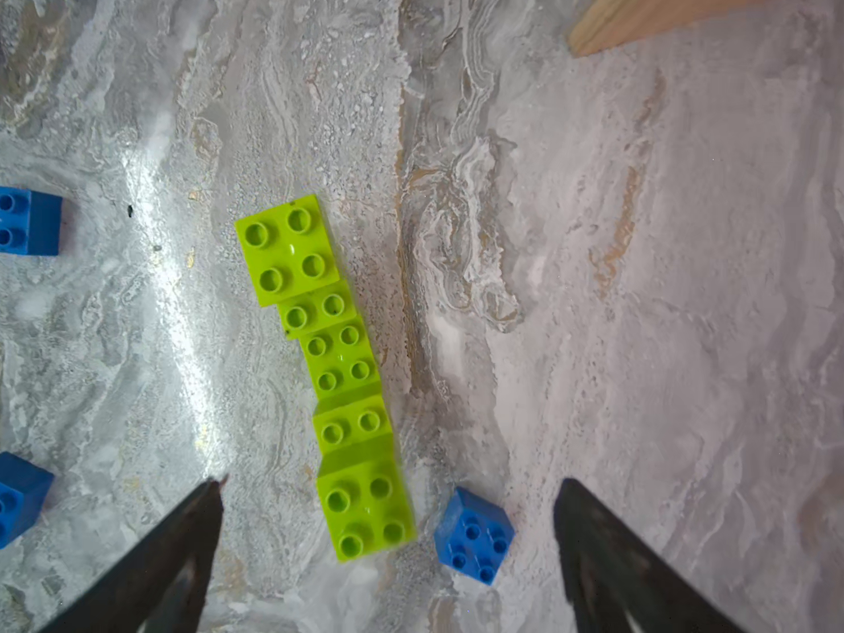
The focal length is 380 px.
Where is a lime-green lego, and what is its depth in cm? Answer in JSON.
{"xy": [281, 235], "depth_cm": 14.1}
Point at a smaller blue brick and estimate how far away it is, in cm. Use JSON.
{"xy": [474, 534], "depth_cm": 20.5}
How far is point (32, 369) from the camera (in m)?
0.220
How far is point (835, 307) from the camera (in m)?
0.224
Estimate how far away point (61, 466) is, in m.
0.223
